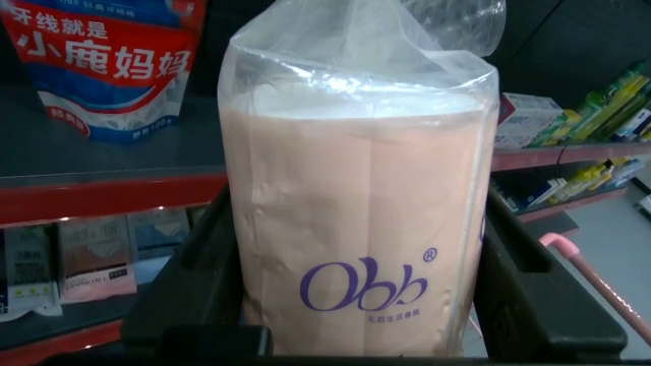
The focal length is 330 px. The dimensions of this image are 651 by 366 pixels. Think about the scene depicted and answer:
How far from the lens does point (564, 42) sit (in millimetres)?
1009

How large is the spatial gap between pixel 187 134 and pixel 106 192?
11.0 cm

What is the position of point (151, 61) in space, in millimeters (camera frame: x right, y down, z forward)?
(-162, -114, 310)

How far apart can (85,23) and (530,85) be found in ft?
3.98

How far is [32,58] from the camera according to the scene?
29.1 centimetres

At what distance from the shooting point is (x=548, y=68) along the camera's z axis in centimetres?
106.5

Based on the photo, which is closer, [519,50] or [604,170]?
[519,50]

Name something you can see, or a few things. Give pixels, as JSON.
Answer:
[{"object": "held pack", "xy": [360, 153]}]

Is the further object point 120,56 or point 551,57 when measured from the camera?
point 551,57

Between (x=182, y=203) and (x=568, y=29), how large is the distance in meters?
1.18

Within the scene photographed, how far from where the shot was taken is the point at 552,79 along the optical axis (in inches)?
43.70

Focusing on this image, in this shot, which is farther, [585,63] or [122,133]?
[585,63]

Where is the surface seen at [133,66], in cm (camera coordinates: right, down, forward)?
(-17.6, -10.8, 30.6)

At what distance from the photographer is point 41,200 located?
30.7 cm

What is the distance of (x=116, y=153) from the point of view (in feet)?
1.15

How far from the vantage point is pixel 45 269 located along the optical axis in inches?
22.56

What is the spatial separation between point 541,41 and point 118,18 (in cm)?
111.3

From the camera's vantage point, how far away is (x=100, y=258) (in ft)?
1.98
